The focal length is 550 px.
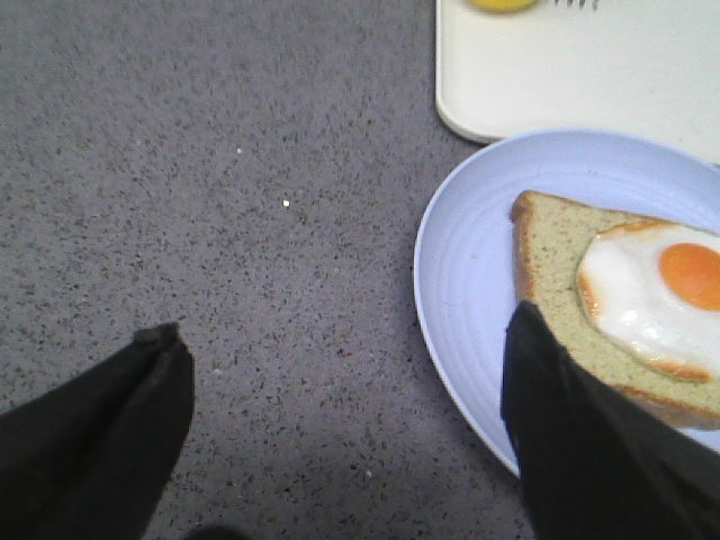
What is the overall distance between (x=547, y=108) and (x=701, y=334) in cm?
18.6

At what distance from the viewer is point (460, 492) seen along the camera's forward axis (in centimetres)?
23.6

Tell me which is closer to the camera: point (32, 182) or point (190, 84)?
point (32, 182)

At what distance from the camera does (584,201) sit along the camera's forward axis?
1.091 ft

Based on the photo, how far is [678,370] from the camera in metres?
0.245

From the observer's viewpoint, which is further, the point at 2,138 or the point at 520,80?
the point at 520,80

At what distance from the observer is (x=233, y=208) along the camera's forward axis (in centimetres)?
30.6

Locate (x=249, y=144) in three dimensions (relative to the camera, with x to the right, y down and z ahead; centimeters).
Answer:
(-6.7, -6.1, 33.3)

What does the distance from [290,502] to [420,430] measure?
0.063 meters

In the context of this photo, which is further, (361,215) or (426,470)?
(361,215)

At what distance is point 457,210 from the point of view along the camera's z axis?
0.990 ft

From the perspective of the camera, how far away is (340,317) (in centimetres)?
27.6

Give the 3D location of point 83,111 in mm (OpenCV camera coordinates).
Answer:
(-166, -80, 334)

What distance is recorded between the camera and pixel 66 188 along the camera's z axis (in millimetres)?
301

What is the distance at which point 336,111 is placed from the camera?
35.8 cm

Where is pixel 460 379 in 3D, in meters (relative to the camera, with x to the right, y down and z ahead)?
(0.044, 0.060, 0.247)

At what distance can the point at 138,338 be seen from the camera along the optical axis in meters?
0.097

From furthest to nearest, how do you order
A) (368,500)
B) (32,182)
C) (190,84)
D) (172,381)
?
(190,84)
(32,182)
(368,500)
(172,381)

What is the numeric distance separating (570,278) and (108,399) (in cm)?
24.1

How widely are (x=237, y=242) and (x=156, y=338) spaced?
7.86 inches

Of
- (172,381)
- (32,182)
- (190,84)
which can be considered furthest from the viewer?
(190,84)

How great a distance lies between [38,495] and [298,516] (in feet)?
0.584

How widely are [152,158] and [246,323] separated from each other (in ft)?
0.395
